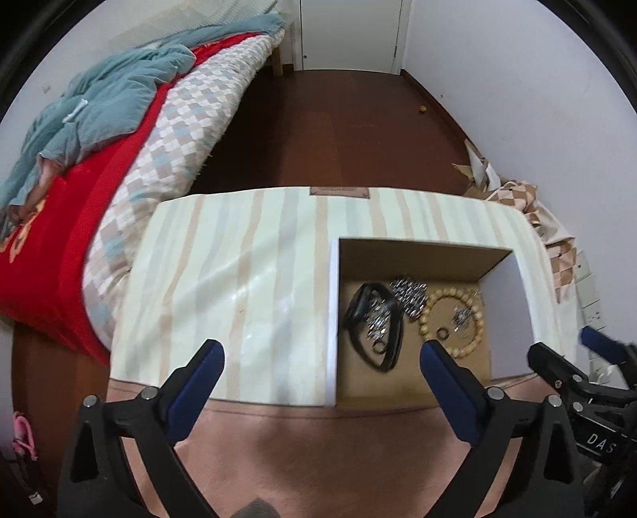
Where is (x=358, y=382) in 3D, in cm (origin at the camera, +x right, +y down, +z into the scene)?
(3.2, 9.6, 19.5)

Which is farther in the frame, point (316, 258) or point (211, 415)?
point (316, 258)

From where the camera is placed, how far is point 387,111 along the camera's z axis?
46.81 inches

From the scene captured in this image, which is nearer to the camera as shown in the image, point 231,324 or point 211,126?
point 231,324

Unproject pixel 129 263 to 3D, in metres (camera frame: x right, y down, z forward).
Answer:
(-0.251, -0.009, 0.248)

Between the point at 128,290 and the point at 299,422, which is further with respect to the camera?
the point at 128,290

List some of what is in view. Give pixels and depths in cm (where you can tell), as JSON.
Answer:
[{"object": "white door", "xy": [354, 36]}, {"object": "tan bead bracelet", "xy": [475, 318]}, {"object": "striped table", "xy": [238, 279], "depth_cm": 23.4}, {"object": "open cardboard box", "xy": [421, 247], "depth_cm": 18.4}, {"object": "black watch", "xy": [368, 318]}, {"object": "bed", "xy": [119, 139]}]

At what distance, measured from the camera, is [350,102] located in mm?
1228

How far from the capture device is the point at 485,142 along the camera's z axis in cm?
87.7

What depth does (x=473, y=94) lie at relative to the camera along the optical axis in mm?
829

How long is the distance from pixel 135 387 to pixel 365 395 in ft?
0.76

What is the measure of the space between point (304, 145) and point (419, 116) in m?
0.81

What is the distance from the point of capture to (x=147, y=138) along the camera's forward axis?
0.33 meters

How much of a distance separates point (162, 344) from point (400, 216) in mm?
299

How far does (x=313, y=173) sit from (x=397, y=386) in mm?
882

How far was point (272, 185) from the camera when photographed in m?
0.89

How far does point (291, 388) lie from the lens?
19.2 centimetres

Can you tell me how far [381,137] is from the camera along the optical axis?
1054 mm
